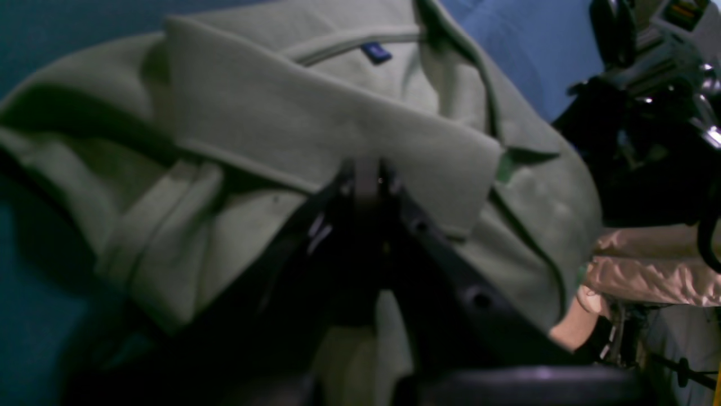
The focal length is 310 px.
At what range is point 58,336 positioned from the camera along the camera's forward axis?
0.324ft

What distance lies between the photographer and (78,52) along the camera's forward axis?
0.106 metres

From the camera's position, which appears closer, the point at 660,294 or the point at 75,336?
the point at 75,336

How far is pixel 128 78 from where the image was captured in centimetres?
10.6

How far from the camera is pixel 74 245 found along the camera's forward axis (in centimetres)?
10.6

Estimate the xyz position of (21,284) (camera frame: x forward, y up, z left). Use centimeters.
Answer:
(9.7, -2.6, 11.3)

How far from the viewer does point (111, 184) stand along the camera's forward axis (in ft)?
0.362

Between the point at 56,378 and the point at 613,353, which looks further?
the point at 613,353

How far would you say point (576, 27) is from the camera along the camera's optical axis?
1.132 ft

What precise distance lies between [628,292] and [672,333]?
3.333ft

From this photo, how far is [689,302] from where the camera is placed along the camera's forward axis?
122.1 centimetres

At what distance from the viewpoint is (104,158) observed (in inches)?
4.36

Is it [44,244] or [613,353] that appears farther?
[613,353]

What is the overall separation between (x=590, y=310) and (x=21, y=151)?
6.490 feet

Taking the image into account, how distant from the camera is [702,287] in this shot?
1172 millimetres

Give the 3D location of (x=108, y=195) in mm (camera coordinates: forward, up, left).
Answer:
(110, 4, 93)

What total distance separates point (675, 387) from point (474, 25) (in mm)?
2675

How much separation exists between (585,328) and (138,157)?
6.247ft

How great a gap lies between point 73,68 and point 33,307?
81mm

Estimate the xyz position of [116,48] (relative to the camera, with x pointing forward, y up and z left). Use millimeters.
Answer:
(108, 56, 90)

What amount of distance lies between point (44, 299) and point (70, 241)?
0.020 meters
